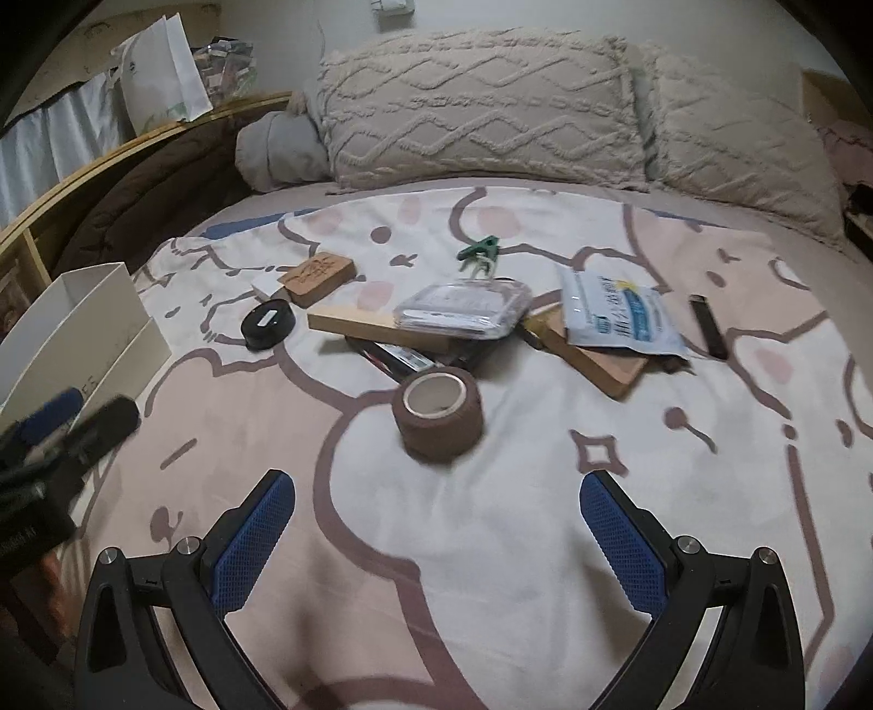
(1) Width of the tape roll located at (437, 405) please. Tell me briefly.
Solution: Around 3.9 cm across.
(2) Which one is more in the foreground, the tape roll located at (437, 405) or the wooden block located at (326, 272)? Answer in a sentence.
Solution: It looks like the tape roll is nearer.
